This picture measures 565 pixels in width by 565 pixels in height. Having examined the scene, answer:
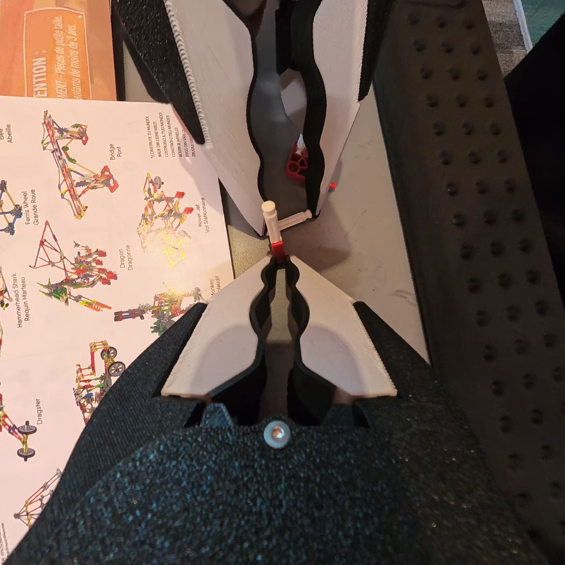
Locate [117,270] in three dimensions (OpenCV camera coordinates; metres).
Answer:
(-0.088, -0.006, 0.127)

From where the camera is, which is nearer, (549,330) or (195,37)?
(195,37)

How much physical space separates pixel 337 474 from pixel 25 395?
0.154m

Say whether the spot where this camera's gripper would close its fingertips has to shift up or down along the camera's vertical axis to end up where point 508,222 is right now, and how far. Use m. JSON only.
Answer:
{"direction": "up", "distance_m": 0.026}

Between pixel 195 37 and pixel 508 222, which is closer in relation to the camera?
pixel 195 37

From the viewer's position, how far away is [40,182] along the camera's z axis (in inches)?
4.88

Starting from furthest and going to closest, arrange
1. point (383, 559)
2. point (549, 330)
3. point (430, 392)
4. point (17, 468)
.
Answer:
point (549, 330) > point (17, 468) > point (430, 392) > point (383, 559)

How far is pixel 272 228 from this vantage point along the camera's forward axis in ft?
0.394

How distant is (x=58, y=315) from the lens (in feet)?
0.394

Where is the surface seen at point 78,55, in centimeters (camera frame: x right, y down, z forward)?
(-11.9, -13.2, 13.8)

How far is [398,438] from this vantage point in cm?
5.4

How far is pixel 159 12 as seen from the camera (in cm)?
6.9

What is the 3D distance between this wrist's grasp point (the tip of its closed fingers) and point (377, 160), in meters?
0.108

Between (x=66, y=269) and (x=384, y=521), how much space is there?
16.0 cm

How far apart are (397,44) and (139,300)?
242 millimetres

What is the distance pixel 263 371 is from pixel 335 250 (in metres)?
0.109

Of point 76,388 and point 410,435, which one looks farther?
point 76,388

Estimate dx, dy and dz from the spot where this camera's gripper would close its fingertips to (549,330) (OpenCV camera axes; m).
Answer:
(0.177, 0.047, 0.006)

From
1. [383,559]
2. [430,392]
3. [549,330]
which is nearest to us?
[383,559]

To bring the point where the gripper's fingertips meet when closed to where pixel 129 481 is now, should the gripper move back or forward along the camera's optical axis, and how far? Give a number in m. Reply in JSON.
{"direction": "back", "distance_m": 0.107}

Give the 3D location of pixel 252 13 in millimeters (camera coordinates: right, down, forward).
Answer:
(-13, -112, 99)

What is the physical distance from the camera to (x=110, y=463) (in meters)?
0.050

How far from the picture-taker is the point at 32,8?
137 mm

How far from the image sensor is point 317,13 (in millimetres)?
83

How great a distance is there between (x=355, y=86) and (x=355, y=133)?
0.264 feet

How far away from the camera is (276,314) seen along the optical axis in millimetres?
153

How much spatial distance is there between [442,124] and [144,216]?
0.671 feet
